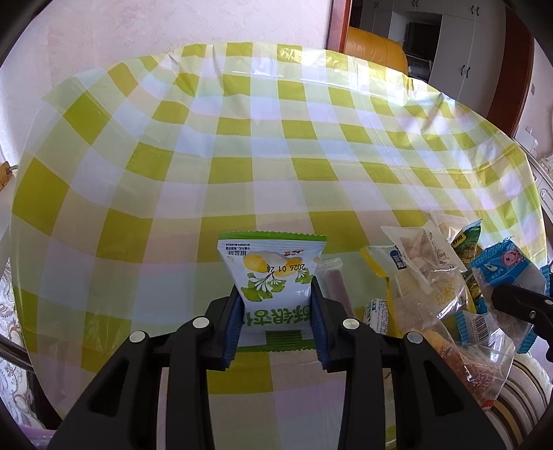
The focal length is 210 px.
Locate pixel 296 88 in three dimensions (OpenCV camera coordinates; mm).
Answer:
(42, -285, 383)

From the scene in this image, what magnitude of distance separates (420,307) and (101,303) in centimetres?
26.5

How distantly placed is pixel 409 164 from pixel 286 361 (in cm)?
38.2

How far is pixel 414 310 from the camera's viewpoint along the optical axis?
12.6 centimetres

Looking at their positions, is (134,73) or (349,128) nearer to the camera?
(134,73)

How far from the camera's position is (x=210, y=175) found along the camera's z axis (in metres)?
0.263

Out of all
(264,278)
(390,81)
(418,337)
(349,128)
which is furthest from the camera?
(390,81)

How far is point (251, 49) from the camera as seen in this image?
1.136 ft

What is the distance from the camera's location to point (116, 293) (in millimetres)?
146

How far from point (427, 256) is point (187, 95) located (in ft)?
1.432

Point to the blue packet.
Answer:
(501, 268)

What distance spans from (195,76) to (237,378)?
0.482 m

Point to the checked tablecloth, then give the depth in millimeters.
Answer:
(240,155), 296 millimeters

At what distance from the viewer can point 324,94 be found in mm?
393

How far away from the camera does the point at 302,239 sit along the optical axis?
0.377 ft

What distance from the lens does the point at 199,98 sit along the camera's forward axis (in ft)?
1.118

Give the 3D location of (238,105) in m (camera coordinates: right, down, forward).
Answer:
(-0.071, -0.221, 0.351)

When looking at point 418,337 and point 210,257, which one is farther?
point 210,257

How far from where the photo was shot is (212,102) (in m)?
0.344
